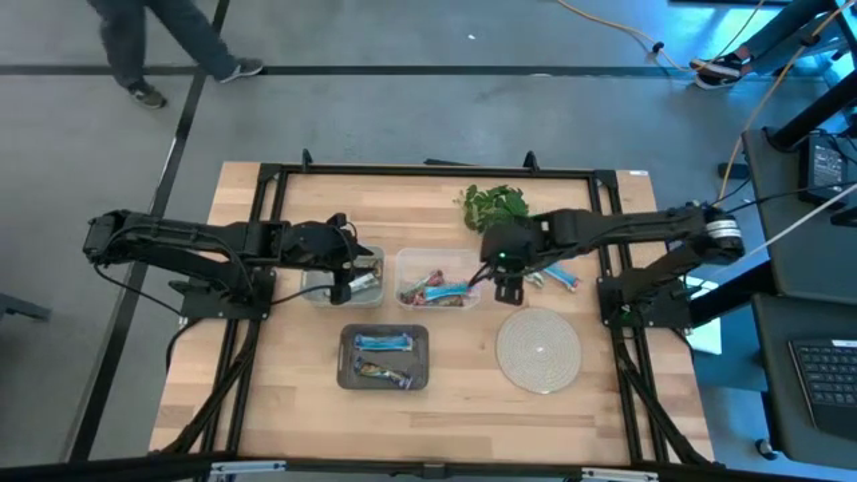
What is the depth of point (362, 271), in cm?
87.4
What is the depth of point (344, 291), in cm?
81.3
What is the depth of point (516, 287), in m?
0.824
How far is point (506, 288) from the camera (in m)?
0.816
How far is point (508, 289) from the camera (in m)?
0.817
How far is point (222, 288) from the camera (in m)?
0.900
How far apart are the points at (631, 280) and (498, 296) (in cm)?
31.0
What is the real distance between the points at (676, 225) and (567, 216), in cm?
16.1
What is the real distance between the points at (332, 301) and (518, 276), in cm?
36.9
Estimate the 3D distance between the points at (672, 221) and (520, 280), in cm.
29.3
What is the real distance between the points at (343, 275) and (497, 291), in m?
0.300
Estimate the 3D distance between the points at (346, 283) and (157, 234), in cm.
32.5
